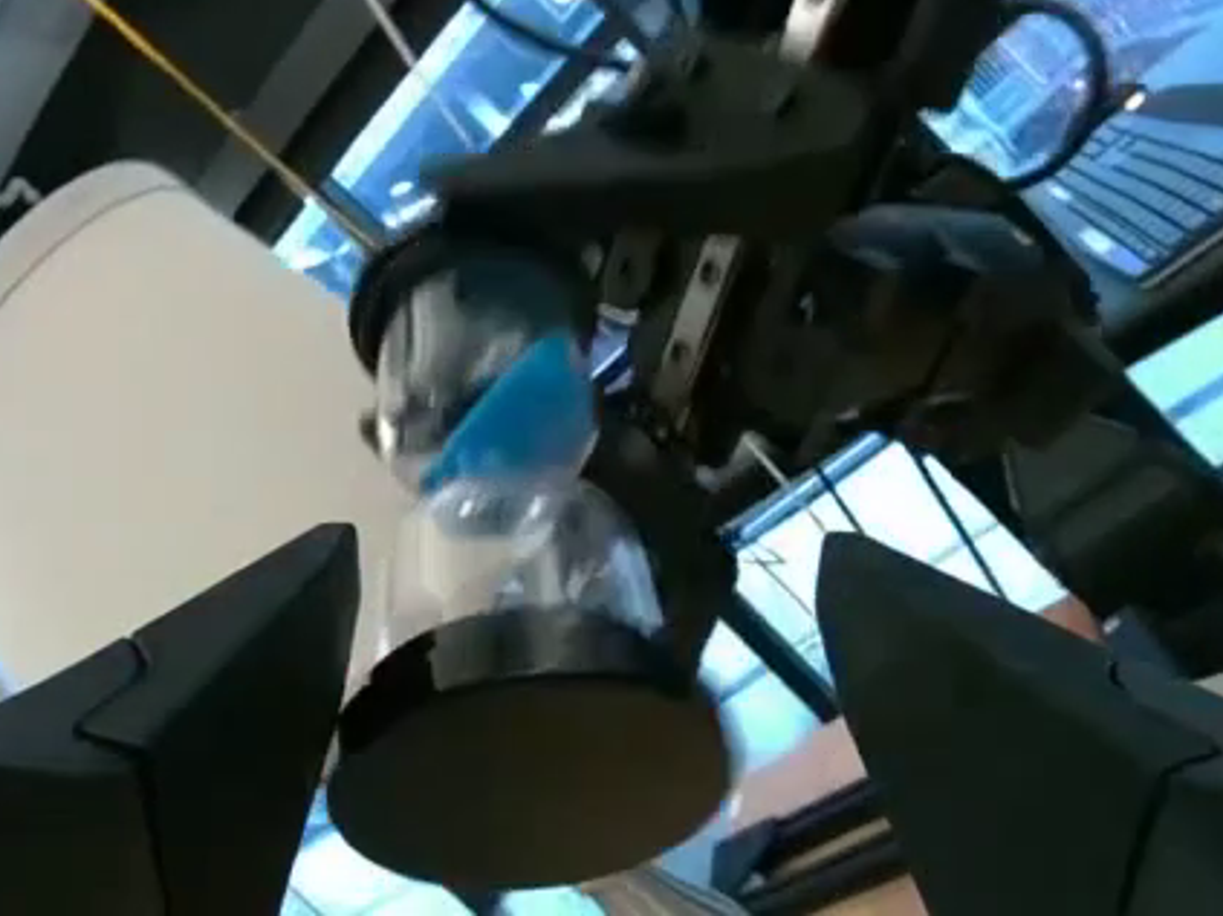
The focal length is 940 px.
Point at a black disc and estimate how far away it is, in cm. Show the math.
Location: (530, 772)
Endpoints: (342, 749), (724, 749)
Apparent size = 724 - 342 = 382 px
True size ~ 3.9 cm
Distance = focal length * true size / apparent size = 940 * 3.9 / 382 = 9.6 cm
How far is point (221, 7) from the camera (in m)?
3.11
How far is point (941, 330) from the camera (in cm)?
23.0
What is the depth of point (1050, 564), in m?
0.48
